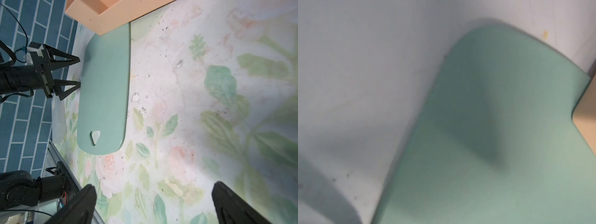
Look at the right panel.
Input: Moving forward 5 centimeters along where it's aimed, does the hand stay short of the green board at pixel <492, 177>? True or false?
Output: false
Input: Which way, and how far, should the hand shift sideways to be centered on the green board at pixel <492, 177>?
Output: right: 2.5 centimeters
